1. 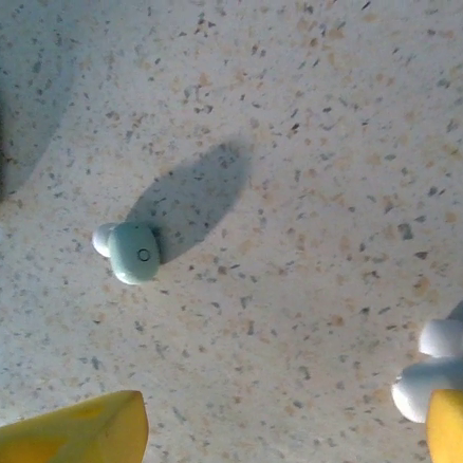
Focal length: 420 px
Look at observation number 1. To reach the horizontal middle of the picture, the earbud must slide right.
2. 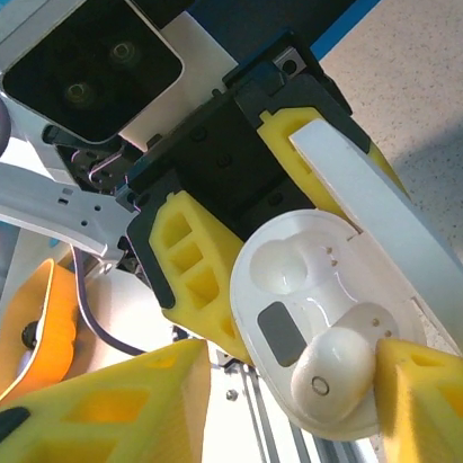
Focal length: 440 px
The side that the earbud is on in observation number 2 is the right.
